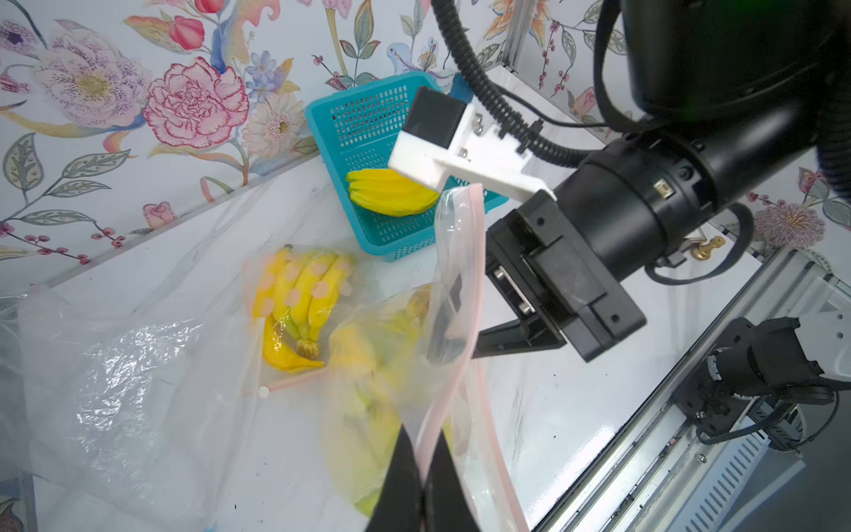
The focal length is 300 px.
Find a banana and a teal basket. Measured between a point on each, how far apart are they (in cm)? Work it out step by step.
Banana: pixel (264, 303), depth: about 41.9 cm
Teal basket: pixel (356, 120), depth: about 62.0 cm
Gap across the image: about 33.8 cm
Depth gap = 62.0 - 41.9 = 20.1 cm
Distance = sqrt(gap across the image^2 + depth gap^2) = sqrt(33.8^2 + 20.1^2) = 39.3 cm
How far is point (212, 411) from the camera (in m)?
0.426
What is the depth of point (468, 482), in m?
0.279
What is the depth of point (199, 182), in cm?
57.1
